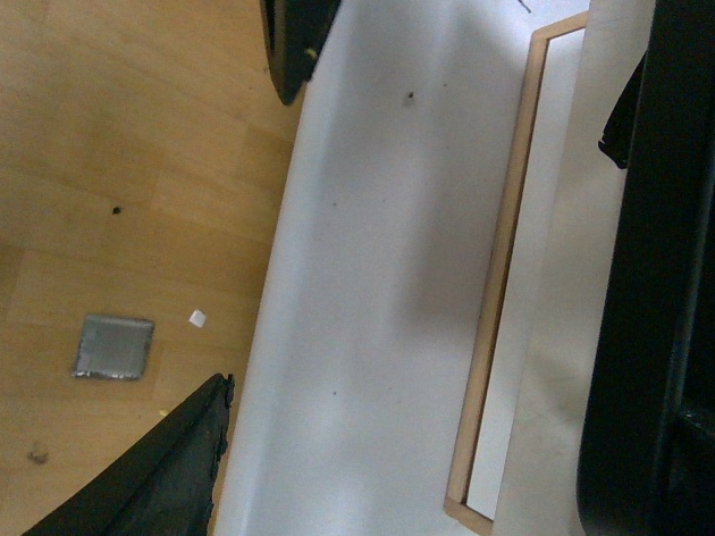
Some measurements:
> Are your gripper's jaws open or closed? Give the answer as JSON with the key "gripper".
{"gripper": "open"}
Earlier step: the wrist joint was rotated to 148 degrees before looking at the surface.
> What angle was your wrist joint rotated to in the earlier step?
My wrist joint was rotated to 148 degrees.
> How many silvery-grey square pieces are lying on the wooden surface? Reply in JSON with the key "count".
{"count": 1}
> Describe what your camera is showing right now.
A tilted view shows a wooden surface with a small grey square and a few bits on it, next to a white surface with a wood-edged white panel, with dark parts intruding at the edges.
> Distance of the spot at x=649, y=67 from the lens? No need to be exact.
0.08 metres
> Checking: how far is the spot at x=372, y=281 from my camera right now? No need to be exact.
0.26 metres
> Please compare the spot at x=653, y=478 and the spot at x=429, y=252 and say which is nearer to the camera.
the spot at x=653, y=478
